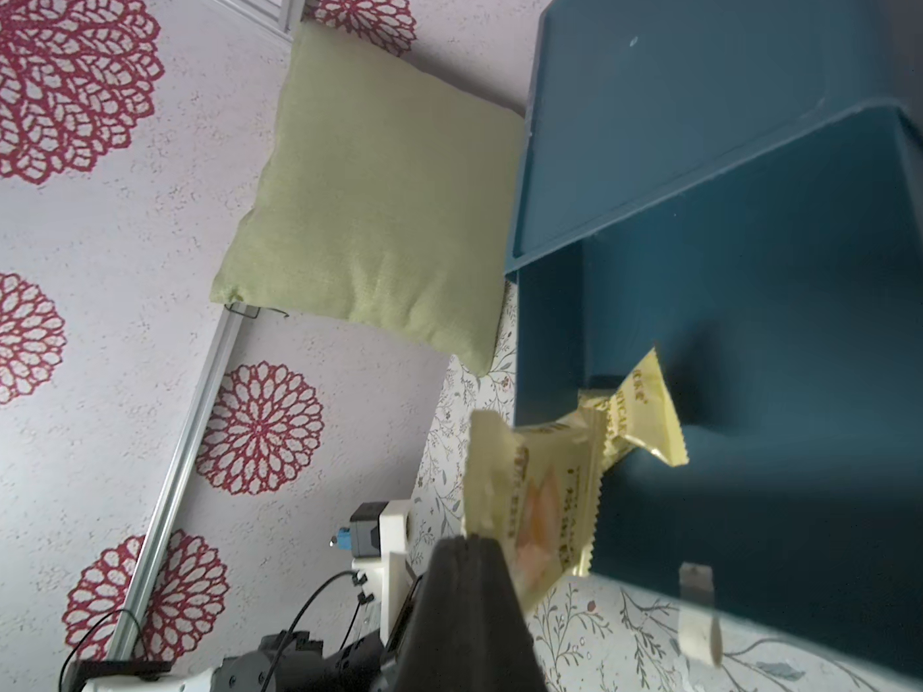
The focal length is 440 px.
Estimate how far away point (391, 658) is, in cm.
32.8
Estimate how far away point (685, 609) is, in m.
0.171
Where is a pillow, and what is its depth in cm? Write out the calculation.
Pixel: (377, 222)
Opposite edges: (352, 321), (421, 73)
Span in the image = √((421 − 352)² + (321 − 73)²) = 257 px
Actual span ≈ 36.0 cm
Distance from the camera = focal length × actual span / span in the image = 440 × 36.0 / 257 = 61.6 cm
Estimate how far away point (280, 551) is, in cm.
77.4
